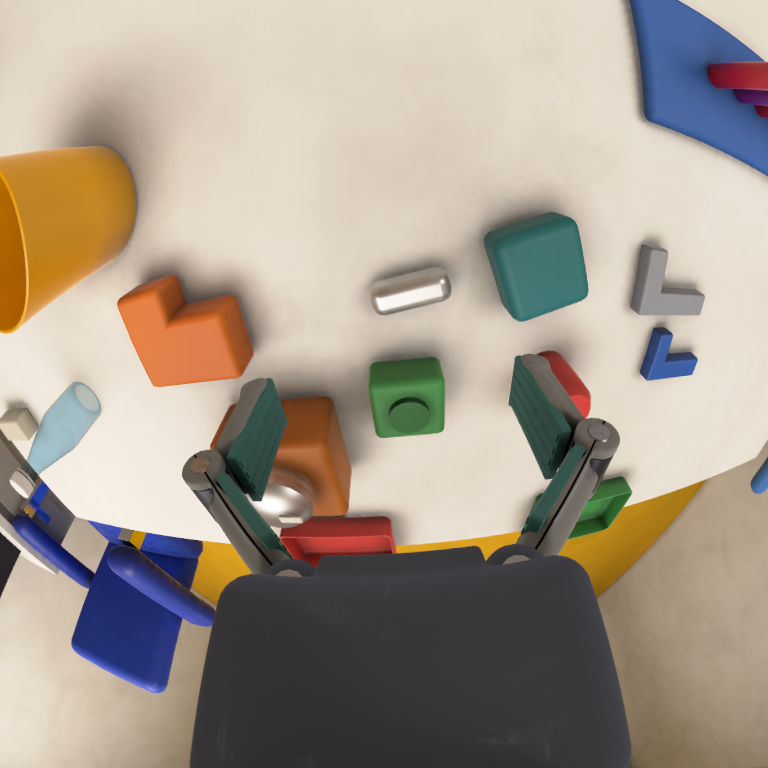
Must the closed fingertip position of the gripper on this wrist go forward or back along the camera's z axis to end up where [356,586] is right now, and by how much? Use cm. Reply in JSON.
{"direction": "back", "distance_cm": 8.6}

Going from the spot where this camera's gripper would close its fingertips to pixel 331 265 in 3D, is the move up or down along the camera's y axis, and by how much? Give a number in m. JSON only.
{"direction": "up", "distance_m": 0.082}

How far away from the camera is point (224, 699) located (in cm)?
3.2

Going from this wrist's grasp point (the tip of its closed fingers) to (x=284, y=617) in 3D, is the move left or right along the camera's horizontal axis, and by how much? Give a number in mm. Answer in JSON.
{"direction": "left", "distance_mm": 21}

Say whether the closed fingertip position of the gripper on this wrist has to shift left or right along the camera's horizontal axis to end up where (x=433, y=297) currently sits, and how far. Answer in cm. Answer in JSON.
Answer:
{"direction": "right", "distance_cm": 2.7}

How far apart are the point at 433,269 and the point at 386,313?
0.138ft

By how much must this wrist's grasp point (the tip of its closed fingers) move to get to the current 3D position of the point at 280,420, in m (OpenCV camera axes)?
(-0.048, 0.013, 0.000)

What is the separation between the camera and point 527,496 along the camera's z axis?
14.82 inches

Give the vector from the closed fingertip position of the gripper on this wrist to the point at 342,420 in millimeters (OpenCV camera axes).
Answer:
(-41, 30, 162)

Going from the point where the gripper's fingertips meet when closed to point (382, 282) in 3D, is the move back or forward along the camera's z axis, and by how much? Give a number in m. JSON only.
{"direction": "forward", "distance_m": 0.076}

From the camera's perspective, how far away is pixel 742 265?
0.623 feet

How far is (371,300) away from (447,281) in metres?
0.050

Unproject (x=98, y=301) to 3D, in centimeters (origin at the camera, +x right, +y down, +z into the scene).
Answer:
(-25.4, -7.3, 22.0)

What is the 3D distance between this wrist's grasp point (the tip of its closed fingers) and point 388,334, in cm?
11.9

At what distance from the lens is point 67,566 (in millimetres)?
789

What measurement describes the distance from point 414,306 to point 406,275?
0.83 inches

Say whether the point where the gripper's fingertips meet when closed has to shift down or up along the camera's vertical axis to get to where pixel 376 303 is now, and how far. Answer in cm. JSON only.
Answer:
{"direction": "up", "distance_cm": 5.4}

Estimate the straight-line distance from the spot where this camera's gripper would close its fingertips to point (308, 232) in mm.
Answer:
133

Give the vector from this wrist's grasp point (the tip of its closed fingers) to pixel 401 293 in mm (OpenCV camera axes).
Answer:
(6, -59, 71)

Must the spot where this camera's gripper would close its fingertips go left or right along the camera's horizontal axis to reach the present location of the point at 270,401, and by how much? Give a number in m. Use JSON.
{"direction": "left", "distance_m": 0.049}
